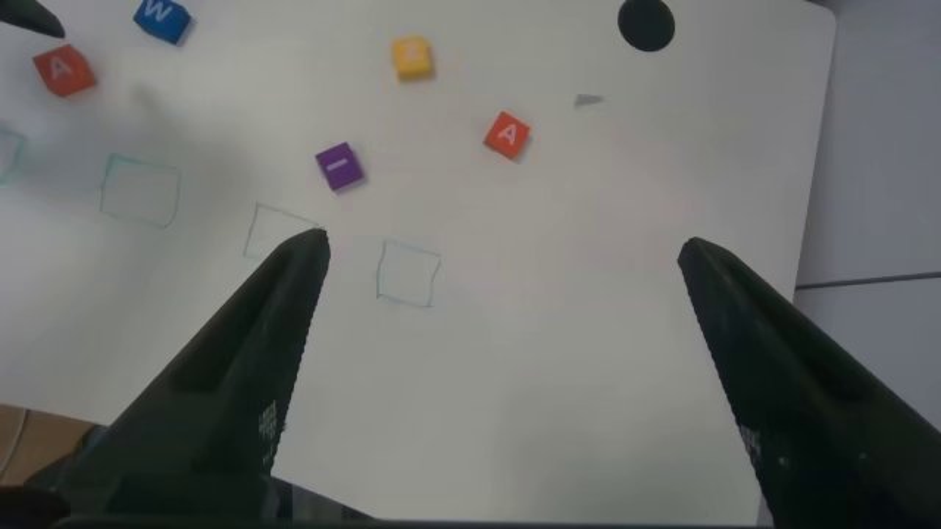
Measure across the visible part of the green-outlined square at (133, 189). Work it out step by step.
Actual size ≈ 6.0 cm
Opposite edges: (104, 183), (178, 200)
Apparent size = √((178 − 104)² + (200 − 183)²) = 76 px
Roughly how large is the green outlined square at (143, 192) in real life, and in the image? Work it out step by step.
Actual size ≈ 6.0 cm
Opposite edges: (104, 183), (178, 200)
Apparent size = √((178 − 104)² + (200 − 183)²) = 76 px
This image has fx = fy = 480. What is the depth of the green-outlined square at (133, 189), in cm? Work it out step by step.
Depth = focal length × actual size / apparent size = 480 × 6.0 / 76 = 37.9 cm
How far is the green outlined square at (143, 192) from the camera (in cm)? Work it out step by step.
Depth = focal length × actual size / apparent size = 480 × 6.0 / 76 = 37.9 cm
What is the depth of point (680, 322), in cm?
44.0
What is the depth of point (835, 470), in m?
0.08
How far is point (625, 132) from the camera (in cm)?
45.0
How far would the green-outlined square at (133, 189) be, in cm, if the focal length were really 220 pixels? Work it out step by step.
Depth = focal length × actual size / apparent size = 220 × 6.0 / 76 = 17.4 cm
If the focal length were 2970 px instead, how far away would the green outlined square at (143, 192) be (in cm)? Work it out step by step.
Depth = focal length × actual size / apparent size = 2970 × 6.0 / 76 = 234.5 cm
